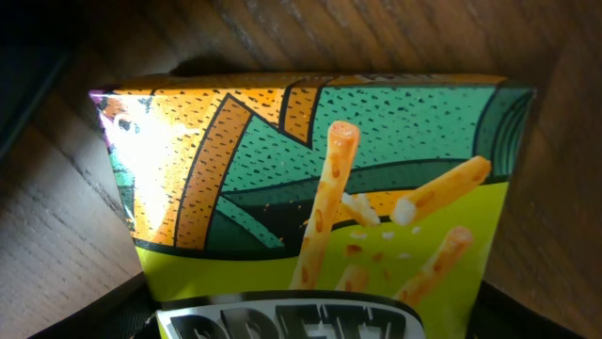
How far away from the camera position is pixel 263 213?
0.062 m

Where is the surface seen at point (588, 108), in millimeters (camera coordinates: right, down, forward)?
(70, -14, 73)

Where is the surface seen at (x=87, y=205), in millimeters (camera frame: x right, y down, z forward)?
(-68, 12, 97)

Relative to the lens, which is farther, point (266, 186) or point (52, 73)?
point (52, 73)

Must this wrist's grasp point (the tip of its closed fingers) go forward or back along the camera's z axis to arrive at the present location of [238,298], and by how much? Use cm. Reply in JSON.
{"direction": "back", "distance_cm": 2.8}

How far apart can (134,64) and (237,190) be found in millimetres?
47

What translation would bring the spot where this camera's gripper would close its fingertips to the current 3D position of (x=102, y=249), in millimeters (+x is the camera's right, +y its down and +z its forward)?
(-67, -7, 9)

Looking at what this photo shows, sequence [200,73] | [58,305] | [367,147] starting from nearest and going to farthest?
1. [367,147]
2. [200,73]
3. [58,305]

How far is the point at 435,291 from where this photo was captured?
6.5 cm

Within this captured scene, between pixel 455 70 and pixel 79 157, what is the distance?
107mm

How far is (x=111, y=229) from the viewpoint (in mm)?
100

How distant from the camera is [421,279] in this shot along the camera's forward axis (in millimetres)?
64

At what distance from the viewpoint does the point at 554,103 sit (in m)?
0.073

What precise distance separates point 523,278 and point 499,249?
0.014 m

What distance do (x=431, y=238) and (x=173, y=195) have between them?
53 mm

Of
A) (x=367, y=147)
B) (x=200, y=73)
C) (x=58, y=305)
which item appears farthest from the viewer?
(x=58, y=305)

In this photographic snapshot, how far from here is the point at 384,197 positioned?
59 mm

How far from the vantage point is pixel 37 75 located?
3.21 inches

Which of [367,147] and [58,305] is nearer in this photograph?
[367,147]

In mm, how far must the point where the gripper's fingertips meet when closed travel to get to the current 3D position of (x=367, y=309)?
33

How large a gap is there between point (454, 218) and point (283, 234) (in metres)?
0.034

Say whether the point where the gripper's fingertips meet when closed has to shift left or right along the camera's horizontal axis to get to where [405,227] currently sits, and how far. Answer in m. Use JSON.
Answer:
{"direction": "right", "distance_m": 0.022}

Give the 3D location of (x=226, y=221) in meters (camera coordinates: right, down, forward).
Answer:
(-0.015, 0.011, 0.063)

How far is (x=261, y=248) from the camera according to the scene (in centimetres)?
6.4

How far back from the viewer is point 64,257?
0.351ft

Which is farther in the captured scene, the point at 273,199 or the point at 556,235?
the point at 556,235
